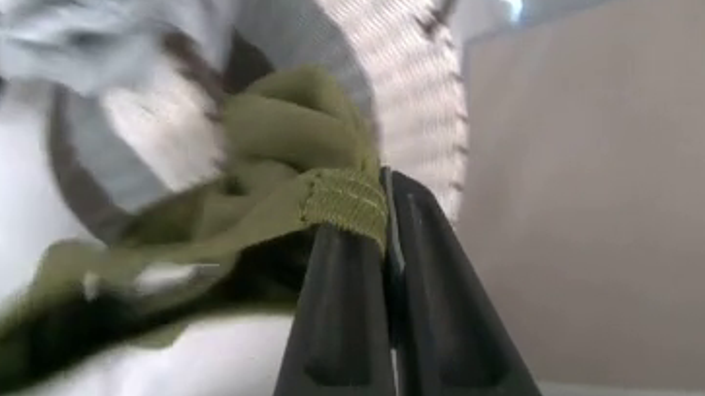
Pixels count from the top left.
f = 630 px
(1) If you stretched a string from the spot at (593,270) straight to the spot at (564,160), how long would it be?
a. 14 cm b. 5 cm c. 8 cm d. 23 cm
Solution: d.
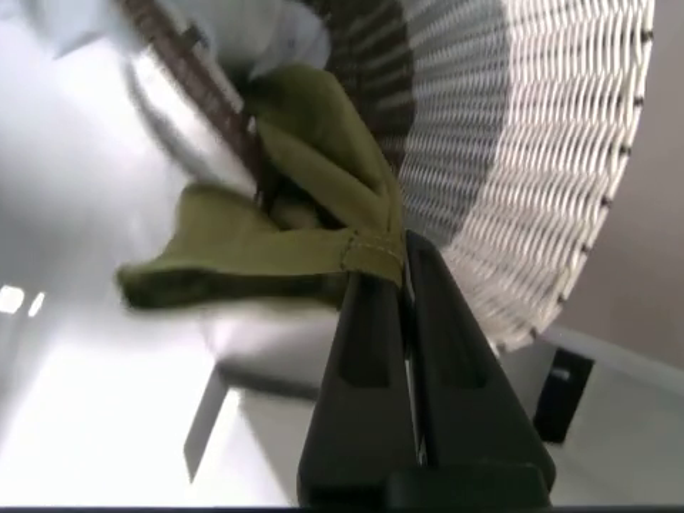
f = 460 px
(2) If you stretched a string from the spot at (26,80) straight to the spot at (488,245), how long would it be?
a. 16 cm b. 9 cm c. 30 cm d. 56 cm
Solution: d.
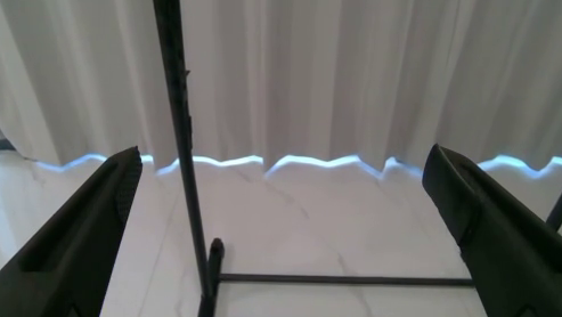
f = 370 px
(3) If you stretched a string from the spot at (275,276) straight to the spot at (201,63), how long would it be?
a. 74 cm b. 35 cm
Solution: a.
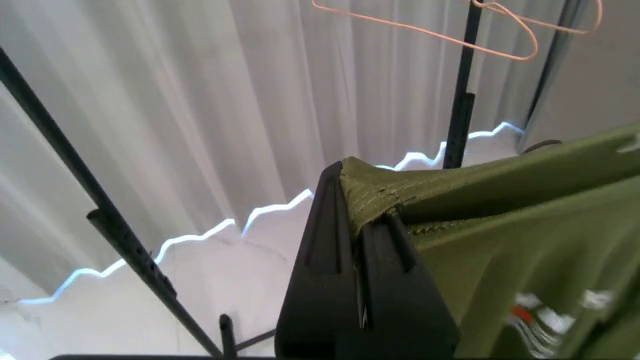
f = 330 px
(4) If you stretched a string from the spot at (396,65) straight to the spot at (514,84), how long would it be?
a. 39 cm b. 139 cm c. 262 cm d. 74 cm
Solution: d.
